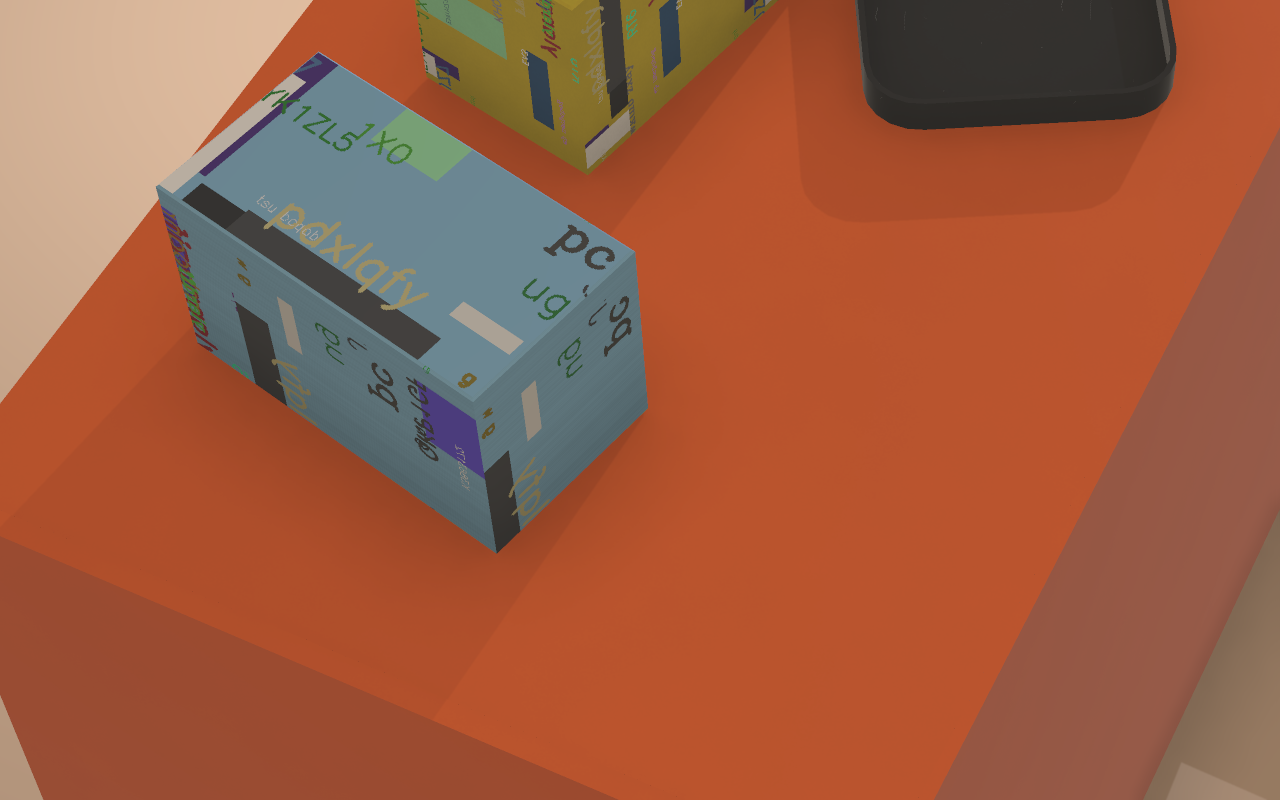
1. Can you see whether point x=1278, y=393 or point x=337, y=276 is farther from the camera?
point x=1278, y=393
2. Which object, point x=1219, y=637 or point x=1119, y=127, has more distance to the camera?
point x=1219, y=637
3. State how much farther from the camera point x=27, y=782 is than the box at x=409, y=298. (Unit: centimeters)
42.6
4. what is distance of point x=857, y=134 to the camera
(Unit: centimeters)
99.8
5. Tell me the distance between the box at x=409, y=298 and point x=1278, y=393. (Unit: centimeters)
46.5
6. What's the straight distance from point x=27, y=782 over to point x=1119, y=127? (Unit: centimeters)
56.6
